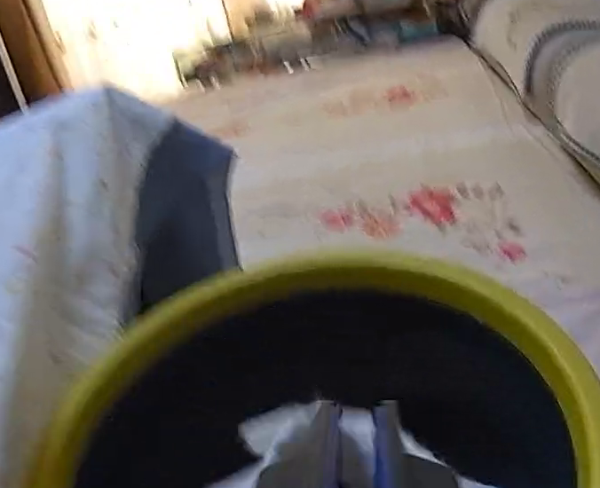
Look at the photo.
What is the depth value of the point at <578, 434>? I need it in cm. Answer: Roughly 16.5 cm.
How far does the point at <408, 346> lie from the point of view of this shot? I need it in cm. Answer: The depth is 26.1 cm.
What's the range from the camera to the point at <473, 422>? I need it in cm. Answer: The depth is 24.0 cm.
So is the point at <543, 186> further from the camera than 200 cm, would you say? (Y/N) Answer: N
